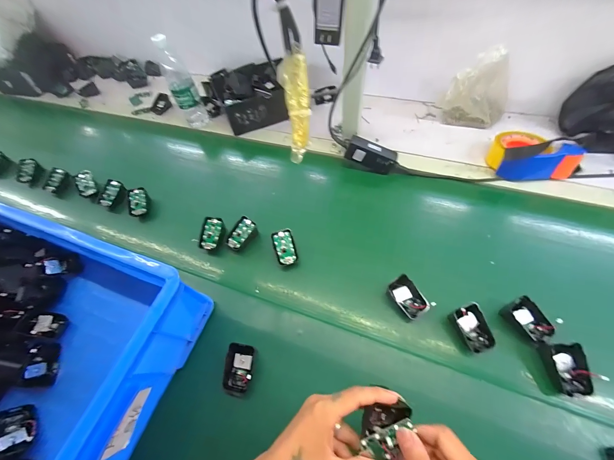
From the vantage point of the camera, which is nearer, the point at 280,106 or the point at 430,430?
the point at 430,430

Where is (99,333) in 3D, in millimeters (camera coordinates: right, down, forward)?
(-406, 204, 517)

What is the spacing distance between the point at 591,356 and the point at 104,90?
2.039 meters

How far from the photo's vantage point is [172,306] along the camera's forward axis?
1.214ft

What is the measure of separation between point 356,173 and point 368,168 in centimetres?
6.3

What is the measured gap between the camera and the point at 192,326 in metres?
0.438

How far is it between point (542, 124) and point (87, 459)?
41.99 inches

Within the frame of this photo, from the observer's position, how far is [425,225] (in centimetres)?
72.6

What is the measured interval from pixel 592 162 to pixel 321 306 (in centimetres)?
70.1

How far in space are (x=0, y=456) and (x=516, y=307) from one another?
801 millimetres

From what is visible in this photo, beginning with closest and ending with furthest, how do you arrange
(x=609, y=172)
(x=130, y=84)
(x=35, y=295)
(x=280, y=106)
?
(x=35, y=295) → (x=609, y=172) → (x=280, y=106) → (x=130, y=84)

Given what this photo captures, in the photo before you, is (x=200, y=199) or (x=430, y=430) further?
(x=200, y=199)

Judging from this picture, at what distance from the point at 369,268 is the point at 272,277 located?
11.79 inches

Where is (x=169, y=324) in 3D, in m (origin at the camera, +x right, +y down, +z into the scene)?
(-0.197, 0.135, 0.377)

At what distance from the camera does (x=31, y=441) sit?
0.402m

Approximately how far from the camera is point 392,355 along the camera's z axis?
0.422 metres

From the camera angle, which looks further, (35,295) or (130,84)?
(130,84)

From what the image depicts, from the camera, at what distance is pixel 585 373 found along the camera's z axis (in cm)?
36.8

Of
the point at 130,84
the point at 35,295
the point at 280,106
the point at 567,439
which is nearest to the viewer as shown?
the point at 567,439

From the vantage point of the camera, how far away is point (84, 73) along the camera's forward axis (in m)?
1.138

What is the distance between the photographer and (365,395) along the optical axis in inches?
10.52

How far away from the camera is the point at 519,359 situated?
395 millimetres

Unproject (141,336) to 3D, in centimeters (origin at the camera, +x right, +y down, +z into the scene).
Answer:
(-21.3, 13.7, 33.9)
